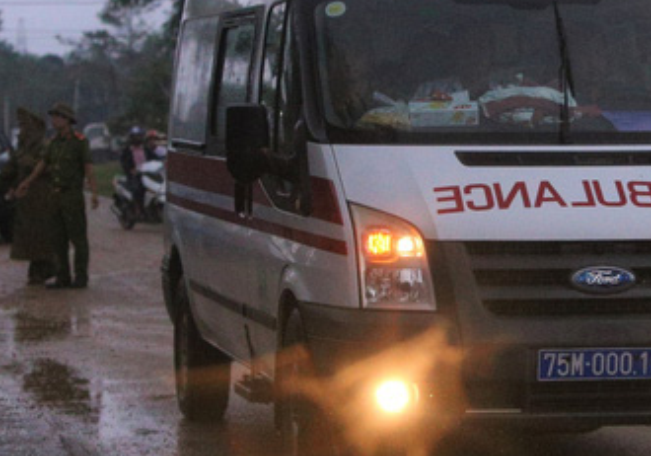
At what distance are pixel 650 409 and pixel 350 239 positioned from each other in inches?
52.5

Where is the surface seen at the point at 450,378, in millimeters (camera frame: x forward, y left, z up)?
(7219, -475, -568)

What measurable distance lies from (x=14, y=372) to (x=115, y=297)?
587 cm

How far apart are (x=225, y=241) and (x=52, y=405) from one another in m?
2.20

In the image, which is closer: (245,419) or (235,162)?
(235,162)

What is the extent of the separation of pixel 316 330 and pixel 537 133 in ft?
4.01

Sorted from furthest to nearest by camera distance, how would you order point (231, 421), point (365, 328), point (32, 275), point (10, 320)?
1. point (32, 275)
2. point (10, 320)
3. point (231, 421)
4. point (365, 328)

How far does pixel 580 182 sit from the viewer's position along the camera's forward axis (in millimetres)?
7358

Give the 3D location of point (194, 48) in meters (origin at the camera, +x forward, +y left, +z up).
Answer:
(10.81, 0.74, 1.02)

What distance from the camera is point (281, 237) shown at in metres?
8.15

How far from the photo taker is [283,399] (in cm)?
799

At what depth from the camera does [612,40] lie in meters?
8.08

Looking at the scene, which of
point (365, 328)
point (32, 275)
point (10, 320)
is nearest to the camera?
point (365, 328)

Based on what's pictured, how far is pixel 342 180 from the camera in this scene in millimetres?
7439

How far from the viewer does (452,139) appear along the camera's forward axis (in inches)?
301

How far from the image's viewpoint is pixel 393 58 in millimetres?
7944

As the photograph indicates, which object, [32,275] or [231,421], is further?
[32,275]

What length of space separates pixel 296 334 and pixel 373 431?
0.59 meters

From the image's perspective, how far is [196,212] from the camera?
10289mm

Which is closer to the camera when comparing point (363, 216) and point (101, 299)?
point (363, 216)

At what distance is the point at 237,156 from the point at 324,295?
83 cm

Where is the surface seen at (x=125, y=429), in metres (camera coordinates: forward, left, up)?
(10.18, 1.06, -1.07)

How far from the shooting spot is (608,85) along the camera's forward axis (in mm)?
7933
